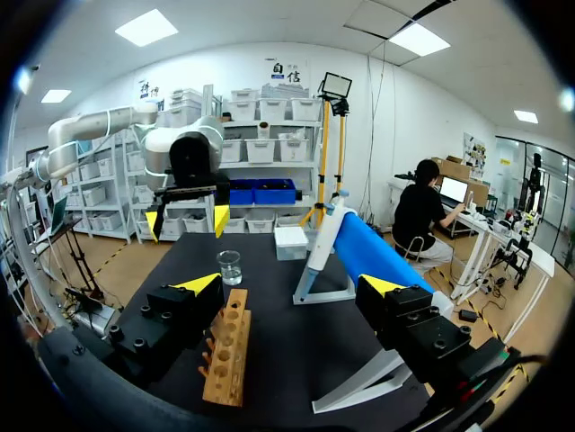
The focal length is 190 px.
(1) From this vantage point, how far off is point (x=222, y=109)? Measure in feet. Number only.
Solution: 6.7
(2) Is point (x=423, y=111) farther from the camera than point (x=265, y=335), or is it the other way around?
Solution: point (x=423, y=111)
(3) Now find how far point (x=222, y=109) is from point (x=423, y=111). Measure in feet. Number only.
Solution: 10.1
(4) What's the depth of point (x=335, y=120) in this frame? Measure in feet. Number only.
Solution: 7.1
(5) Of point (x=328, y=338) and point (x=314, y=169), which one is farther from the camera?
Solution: point (x=314, y=169)
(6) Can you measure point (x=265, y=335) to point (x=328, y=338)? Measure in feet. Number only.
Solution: 0.4
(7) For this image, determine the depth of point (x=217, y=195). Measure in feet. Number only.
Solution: 0.9
